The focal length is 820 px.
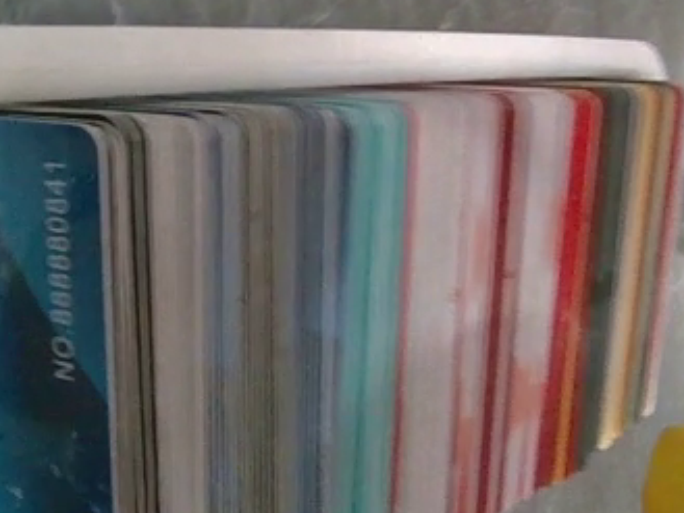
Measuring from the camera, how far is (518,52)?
15.8 cm

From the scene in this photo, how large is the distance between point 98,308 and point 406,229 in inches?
2.08

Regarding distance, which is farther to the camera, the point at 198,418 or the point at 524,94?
the point at 524,94

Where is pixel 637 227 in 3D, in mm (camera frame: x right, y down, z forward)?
(65, -7, 189)

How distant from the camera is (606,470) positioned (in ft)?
1.144

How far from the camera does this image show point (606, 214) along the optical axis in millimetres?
176

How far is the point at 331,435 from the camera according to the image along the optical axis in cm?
12.6

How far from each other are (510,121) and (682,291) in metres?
0.253

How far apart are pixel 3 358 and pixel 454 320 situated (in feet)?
0.249

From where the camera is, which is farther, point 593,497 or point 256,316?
point 593,497

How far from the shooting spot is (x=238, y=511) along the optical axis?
4.53 inches

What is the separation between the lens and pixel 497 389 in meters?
0.159

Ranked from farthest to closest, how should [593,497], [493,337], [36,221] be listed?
[593,497], [493,337], [36,221]

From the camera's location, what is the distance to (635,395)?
0.685 ft

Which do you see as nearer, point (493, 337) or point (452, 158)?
point (452, 158)

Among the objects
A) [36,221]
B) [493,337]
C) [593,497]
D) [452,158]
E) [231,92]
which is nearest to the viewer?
[36,221]

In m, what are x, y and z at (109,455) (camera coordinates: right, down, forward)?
(-0.028, 0.024, 0.098)

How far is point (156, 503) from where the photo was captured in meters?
0.105

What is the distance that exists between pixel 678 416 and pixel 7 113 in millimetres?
373

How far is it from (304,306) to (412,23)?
10.6 centimetres

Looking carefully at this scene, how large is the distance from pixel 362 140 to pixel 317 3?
6.9 centimetres

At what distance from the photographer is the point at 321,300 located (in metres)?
0.117

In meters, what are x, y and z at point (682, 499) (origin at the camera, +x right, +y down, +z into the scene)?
(0.036, 0.025, 0.094)
